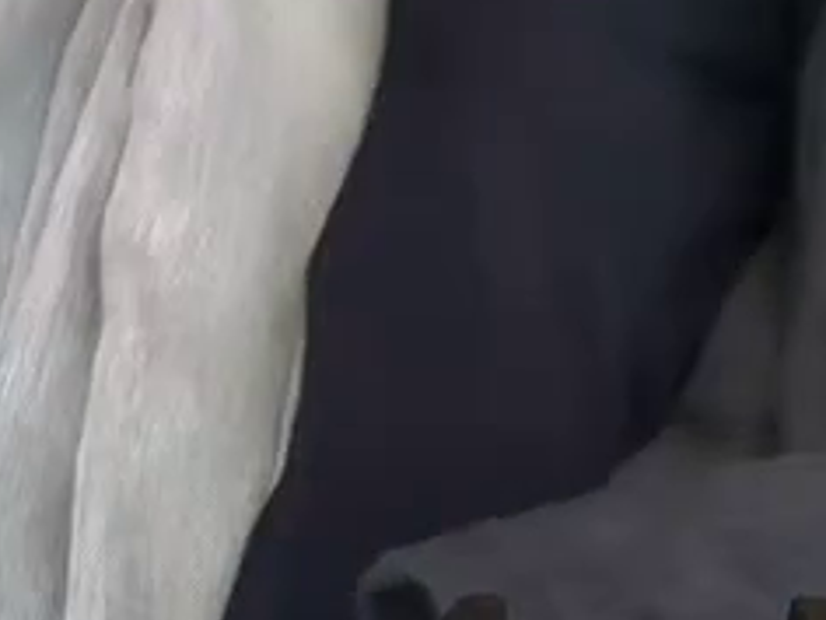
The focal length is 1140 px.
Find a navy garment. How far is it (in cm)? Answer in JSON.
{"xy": [561, 190], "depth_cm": 22.1}
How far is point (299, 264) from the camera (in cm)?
20.7
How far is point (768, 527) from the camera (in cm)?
18.5
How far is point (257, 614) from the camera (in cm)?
17.6
